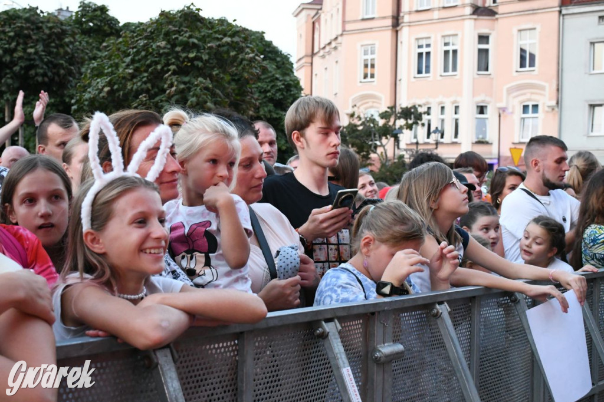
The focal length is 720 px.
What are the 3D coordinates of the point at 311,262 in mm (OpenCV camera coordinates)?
(50, 312, 3680)

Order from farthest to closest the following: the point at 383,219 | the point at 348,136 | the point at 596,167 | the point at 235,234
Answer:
the point at 348,136 > the point at 596,167 > the point at 383,219 > the point at 235,234

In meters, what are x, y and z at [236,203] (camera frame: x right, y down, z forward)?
(-0.30, 0.01, 3.34)

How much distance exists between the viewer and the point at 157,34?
14641 mm

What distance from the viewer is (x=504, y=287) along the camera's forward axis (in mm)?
3896

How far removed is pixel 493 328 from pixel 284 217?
1.28 metres

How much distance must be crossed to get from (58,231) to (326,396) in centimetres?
141

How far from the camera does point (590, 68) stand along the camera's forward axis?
130 ft

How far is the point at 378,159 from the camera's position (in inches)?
1711

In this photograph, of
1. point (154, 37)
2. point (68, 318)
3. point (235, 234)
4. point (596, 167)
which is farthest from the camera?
point (154, 37)

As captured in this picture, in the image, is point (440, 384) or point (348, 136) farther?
point (348, 136)

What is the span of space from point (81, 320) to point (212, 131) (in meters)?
1.23

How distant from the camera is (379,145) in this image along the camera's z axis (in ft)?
130

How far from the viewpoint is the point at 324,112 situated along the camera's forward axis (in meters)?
4.39

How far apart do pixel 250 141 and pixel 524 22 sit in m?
42.7

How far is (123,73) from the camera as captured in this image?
14.4m

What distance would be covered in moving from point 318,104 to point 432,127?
42851 millimetres

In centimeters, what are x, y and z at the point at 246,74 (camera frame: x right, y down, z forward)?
(-118, -271, 1543)

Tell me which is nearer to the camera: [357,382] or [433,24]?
[357,382]

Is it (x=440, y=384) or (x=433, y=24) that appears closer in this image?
(x=440, y=384)

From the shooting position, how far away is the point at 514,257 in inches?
236

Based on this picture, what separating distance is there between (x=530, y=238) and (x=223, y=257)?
10.7 ft

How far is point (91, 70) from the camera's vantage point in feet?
52.6
